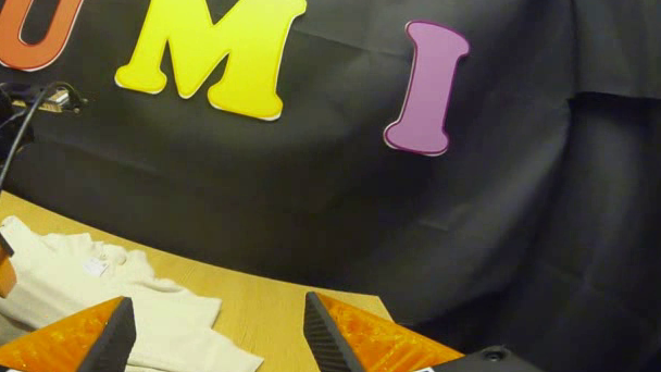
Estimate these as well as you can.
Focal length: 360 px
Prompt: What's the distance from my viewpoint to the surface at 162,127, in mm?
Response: 618 mm, roughly.

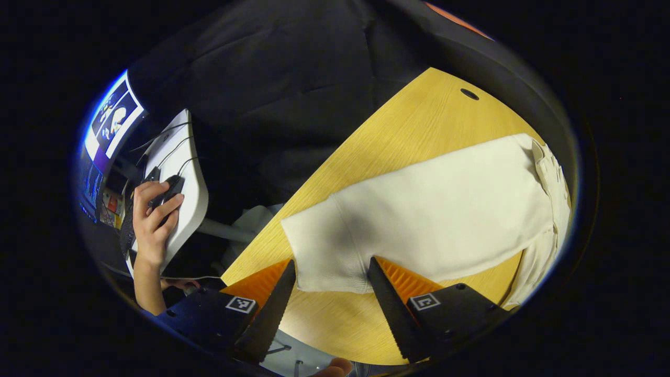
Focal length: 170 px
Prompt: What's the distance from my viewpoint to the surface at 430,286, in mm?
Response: 82 mm, roughly.

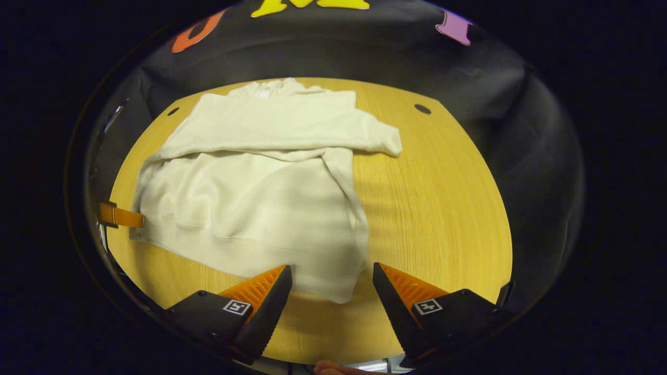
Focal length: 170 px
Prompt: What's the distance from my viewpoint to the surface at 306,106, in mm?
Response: 316 mm, roughly.

